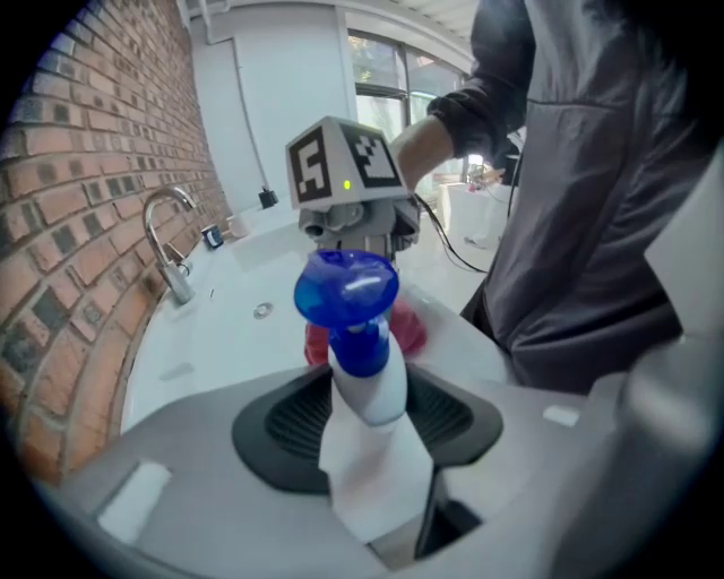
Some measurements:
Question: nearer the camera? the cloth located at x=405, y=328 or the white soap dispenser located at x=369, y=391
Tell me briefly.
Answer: The white soap dispenser.

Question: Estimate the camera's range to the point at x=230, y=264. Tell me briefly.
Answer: I'd estimate 53.4 centimeters.

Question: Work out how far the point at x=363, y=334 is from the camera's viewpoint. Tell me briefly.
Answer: It's roughly 7.3 centimeters from the lens.

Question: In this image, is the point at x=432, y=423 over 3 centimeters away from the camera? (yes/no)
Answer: yes

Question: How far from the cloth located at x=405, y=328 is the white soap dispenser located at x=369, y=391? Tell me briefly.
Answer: They're about 10.8 centimeters apart.

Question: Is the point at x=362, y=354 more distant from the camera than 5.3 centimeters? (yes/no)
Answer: yes

